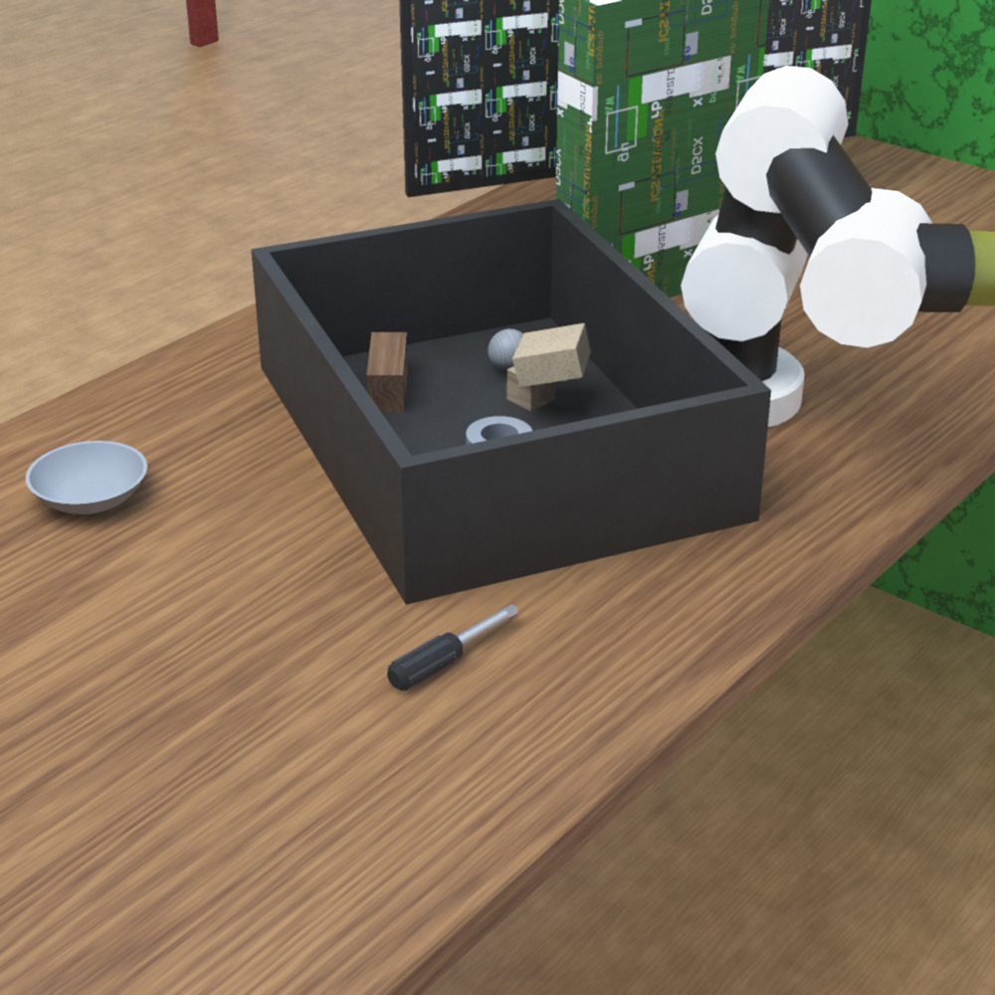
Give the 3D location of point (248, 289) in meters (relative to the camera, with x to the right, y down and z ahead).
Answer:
(-0.458, -0.383, 3.168)

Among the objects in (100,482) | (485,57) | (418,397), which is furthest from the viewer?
(485,57)

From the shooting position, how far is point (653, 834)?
77.66 inches

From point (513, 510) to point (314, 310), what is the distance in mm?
389

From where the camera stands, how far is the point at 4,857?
1.07m

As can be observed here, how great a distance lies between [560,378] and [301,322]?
22.6 cm

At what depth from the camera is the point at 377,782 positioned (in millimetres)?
1123

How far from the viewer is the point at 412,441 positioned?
1.48m

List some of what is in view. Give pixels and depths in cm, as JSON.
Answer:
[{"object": "screwdriver", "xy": [440, 652], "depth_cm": 120.9}, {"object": "bowl", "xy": [87, 476], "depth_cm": 143.0}]

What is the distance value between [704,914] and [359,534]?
0.74 meters

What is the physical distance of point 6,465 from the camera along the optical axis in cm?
145.5

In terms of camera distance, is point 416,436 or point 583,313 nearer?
point 416,436

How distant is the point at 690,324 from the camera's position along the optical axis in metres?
1.41

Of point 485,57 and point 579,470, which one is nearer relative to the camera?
point 579,470

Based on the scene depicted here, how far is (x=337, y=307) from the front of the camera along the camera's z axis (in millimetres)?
1583

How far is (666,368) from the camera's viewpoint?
145.6 centimetres

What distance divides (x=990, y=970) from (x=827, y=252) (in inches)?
35.30

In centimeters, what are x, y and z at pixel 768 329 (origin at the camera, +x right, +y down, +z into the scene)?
(22.7, -14.1, 144.6)
